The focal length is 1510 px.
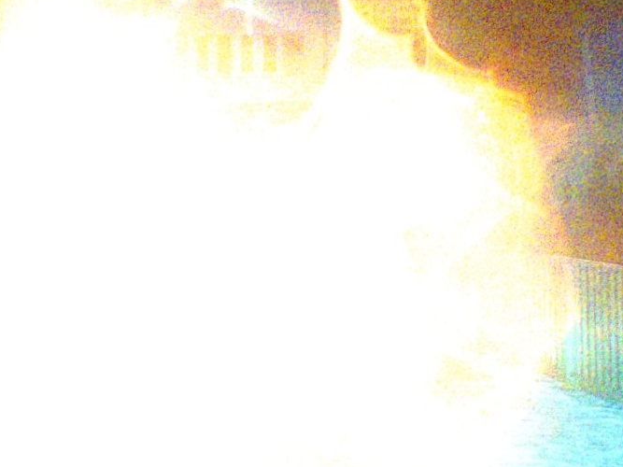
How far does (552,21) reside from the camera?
14.0m

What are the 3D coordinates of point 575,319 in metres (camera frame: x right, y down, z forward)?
(1.95, 0.62, 11.65)

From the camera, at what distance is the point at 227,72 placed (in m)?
50.0

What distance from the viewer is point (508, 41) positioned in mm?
13619

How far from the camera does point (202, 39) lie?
50056 mm

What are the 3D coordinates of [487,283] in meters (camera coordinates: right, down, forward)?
(1.61, 0.44, 14.38)

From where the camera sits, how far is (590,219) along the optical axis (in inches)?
677

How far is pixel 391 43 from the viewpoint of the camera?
27810mm

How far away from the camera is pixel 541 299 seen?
12.7m

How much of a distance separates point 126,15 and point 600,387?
40.6 meters

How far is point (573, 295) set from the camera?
38.4 feet

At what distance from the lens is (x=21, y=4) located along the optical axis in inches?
1975

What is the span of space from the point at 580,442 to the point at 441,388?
7.76ft

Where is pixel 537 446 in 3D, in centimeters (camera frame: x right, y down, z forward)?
(125, 113, 870)
